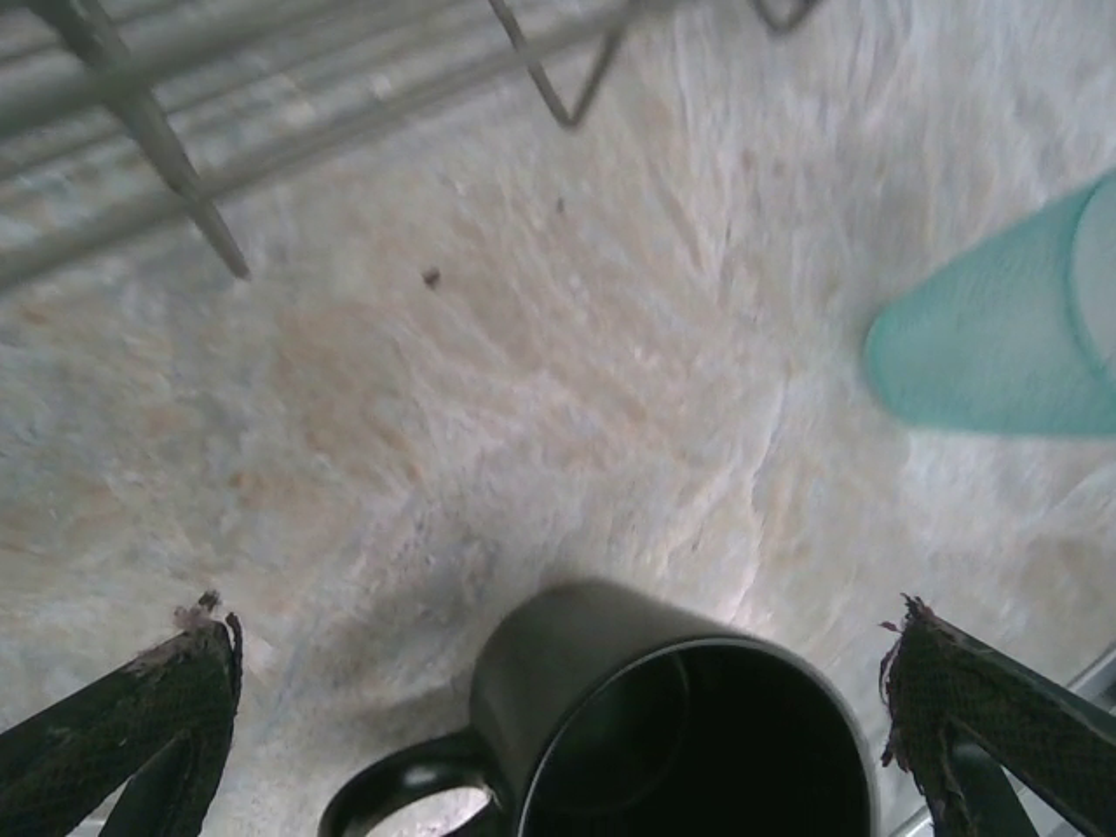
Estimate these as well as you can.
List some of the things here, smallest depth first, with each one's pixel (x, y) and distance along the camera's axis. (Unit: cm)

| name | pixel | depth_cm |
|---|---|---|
| teal plastic cup | [1015, 333] | 19.3 |
| metal wire rack | [121, 119] | 21.8 |
| black mug | [598, 708] | 22.6 |

